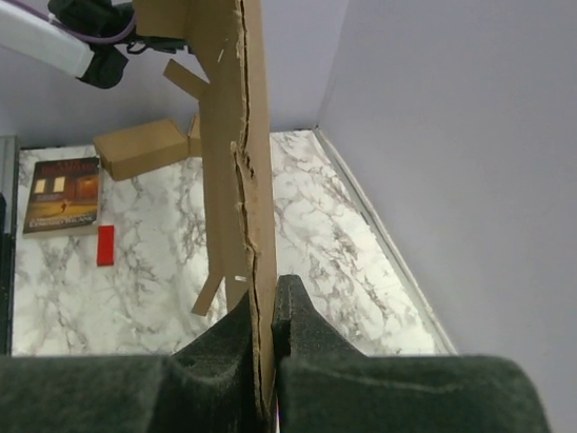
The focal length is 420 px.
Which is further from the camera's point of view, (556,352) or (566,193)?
(556,352)

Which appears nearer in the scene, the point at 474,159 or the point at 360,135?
the point at 474,159

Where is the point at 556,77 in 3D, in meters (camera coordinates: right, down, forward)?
(0.360, -0.187, 0.548)

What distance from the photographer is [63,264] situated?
74.7cm

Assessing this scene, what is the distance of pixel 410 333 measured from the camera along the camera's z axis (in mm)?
784

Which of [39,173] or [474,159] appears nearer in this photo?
[474,159]

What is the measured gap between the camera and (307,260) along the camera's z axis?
0.854m

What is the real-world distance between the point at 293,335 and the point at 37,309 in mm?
740

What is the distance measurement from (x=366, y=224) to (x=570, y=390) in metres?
0.498

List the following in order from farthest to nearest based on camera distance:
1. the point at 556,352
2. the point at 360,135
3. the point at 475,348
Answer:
the point at 360,135, the point at 475,348, the point at 556,352

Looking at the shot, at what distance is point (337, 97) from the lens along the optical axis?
108.7 cm

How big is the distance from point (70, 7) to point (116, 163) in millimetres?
346

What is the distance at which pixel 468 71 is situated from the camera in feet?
2.250

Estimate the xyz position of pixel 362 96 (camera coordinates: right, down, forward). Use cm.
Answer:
(17.6, -28.3, 98.3)

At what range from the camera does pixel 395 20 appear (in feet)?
2.741

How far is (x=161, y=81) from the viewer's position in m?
0.948

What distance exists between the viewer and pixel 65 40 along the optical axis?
1.970 feet

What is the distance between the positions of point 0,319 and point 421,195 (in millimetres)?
777

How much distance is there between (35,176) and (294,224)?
21.44 inches

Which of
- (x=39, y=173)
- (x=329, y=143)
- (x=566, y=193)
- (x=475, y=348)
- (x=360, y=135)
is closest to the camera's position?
(x=566, y=193)

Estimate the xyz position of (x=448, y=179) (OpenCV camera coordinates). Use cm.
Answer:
(29.5, -6.8, 76.0)

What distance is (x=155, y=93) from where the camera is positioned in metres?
0.963

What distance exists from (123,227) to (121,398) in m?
0.854
